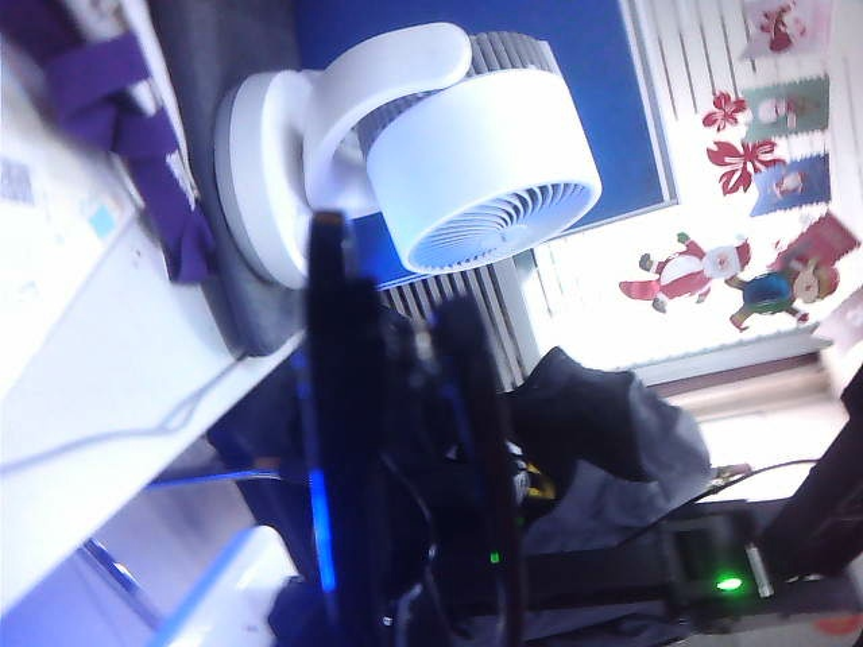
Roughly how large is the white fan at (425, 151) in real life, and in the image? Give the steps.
Real span ≈ 31.1 cm
Edge pixels: (227, 215), (572, 105)
Apparent span = √((572 − 227)² + (215 − 105)²) = 362 px
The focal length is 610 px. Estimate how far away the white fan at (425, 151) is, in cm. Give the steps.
Depth = focal length × real span / apparent span = 610 × 31.1 / 362 = 52.4 cm
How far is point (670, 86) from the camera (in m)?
1.85
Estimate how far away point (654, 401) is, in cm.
134.4
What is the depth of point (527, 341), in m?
2.10
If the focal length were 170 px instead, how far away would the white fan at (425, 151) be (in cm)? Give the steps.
Depth = focal length × real span / apparent span = 170 × 31.1 / 362 = 14.6 cm
